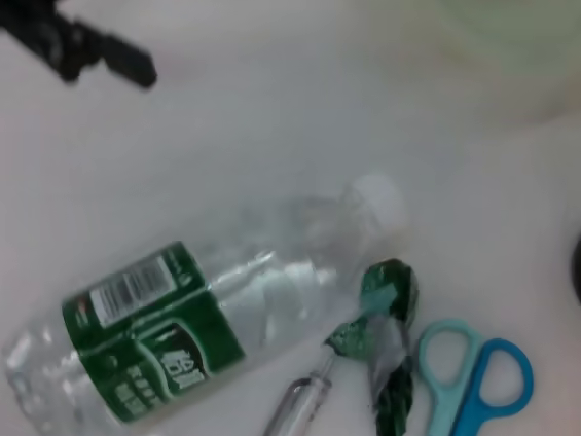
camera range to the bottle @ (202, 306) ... 25.9 centimeters
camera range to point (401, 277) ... 29.0 centimeters
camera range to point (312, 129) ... 35.5 centimeters
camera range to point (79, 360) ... 25.7 centimeters
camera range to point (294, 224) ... 32.6 centimeters
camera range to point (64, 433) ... 27.7 centimeters
